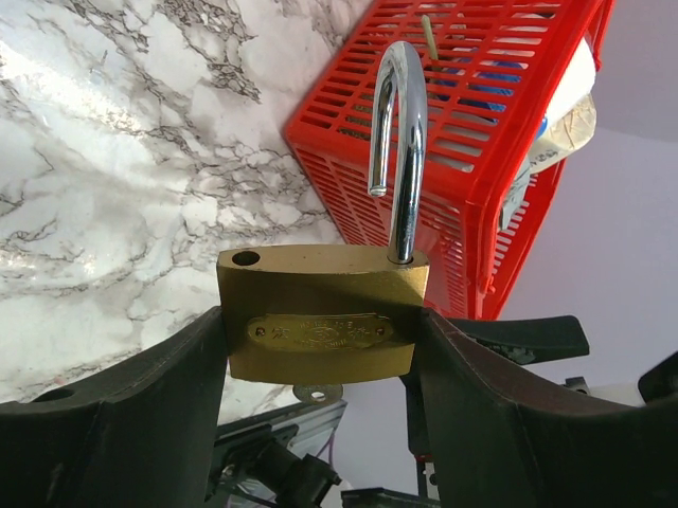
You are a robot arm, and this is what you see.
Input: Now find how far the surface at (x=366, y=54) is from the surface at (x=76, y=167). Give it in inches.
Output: 12 inches
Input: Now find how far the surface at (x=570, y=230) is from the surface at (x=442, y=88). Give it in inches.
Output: 22 inches
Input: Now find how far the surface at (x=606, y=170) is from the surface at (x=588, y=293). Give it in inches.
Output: 9 inches
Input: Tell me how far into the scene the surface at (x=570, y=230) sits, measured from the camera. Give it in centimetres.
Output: 80 centimetres
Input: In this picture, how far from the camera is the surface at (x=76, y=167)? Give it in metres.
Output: 0.28 metres
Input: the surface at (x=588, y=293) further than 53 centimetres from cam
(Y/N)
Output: Y
